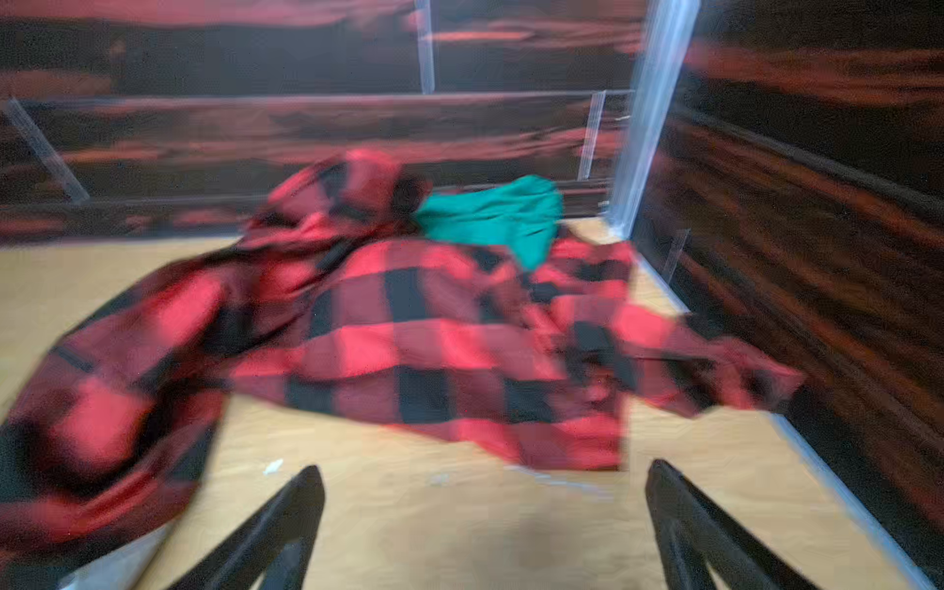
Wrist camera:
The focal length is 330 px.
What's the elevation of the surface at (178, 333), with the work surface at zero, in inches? Roughly 2.8 inches.
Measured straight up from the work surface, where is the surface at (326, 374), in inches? Roughly 1.0 inches.
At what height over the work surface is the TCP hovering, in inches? Roughly 4.8 inches.
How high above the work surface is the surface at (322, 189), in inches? Roughly 4.3 inches.
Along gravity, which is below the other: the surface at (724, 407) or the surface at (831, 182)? The surface at (724, 407).
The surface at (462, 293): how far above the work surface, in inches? Roughly 2.4 inches.
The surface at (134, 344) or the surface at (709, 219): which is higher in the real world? The surface at (134, 344).
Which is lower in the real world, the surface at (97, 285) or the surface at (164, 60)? The surface at (97, 285).
